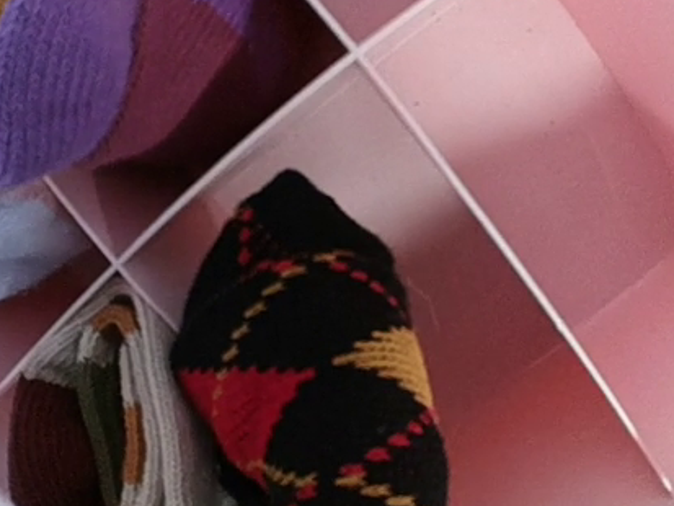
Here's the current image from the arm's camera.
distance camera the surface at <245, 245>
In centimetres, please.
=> roughly 9.5 centimetres
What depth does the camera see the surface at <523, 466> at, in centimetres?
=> roughly 13.7 centimetres
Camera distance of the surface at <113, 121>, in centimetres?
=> roughly 7.7 centimetres
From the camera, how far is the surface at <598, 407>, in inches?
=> roughly 5.3 inches
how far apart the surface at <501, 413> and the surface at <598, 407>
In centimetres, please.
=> roughly 3.4 centimetres
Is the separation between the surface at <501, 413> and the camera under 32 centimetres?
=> yes
